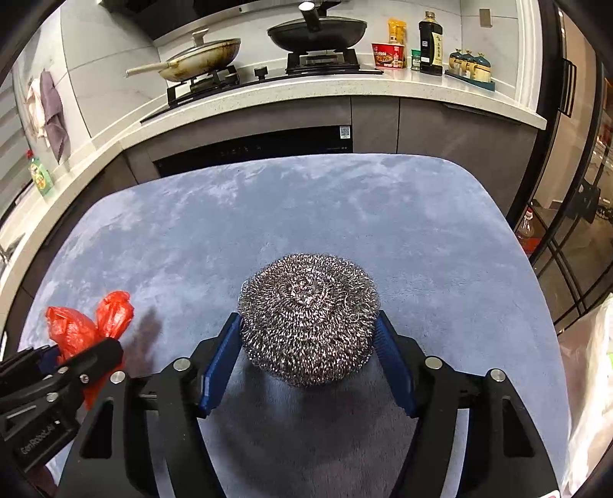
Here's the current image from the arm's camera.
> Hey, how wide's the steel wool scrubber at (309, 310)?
6.6cm
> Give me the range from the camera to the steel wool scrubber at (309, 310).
10.7cm
